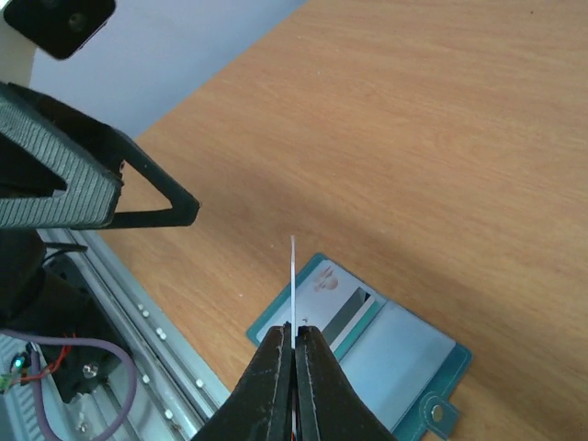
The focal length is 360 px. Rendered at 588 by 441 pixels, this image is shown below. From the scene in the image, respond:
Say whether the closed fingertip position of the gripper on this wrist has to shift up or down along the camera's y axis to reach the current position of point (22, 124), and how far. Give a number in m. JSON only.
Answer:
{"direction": "up", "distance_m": 0.062}

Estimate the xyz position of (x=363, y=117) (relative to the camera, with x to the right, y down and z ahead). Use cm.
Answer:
(9.2, -12.9, 46.3)

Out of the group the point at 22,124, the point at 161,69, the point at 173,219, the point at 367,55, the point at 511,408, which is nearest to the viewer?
the point at 22,124

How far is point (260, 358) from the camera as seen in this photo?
0.243 feet

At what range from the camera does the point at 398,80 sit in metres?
0.488

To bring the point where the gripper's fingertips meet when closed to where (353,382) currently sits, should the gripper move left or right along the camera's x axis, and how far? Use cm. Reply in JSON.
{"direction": "right", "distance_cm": 4.5}

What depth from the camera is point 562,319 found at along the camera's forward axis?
26.2 centimetres

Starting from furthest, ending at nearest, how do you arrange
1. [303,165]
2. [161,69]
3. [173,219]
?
[161,69]
[303,165]
[173,219]

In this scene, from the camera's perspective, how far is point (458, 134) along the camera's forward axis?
398mm

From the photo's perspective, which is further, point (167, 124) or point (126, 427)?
point (167, 124)

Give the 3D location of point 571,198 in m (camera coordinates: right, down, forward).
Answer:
(0.246, -0.017, 0.314)

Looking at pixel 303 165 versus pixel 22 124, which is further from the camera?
pixel 303 165

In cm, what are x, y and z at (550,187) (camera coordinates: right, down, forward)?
(23.7, -2.7, 32.6)

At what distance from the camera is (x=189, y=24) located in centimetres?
65.4

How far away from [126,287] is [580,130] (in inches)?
19.88

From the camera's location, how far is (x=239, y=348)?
0.324 m

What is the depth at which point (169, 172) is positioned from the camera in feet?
1.696

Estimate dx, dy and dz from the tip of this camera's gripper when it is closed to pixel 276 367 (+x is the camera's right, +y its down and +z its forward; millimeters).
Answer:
(-4, -4, -25)

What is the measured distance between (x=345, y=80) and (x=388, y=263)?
0.308 meters

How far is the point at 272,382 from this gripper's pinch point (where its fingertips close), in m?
0.030

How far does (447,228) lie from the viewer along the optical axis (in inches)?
13.13

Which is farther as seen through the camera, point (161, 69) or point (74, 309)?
point (161, 69)

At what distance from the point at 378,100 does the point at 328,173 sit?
0.442ft

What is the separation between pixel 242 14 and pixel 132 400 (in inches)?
27.46

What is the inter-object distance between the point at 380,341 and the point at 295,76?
1.433 feet

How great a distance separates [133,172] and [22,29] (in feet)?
1.336

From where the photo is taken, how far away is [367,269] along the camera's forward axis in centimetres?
33.3
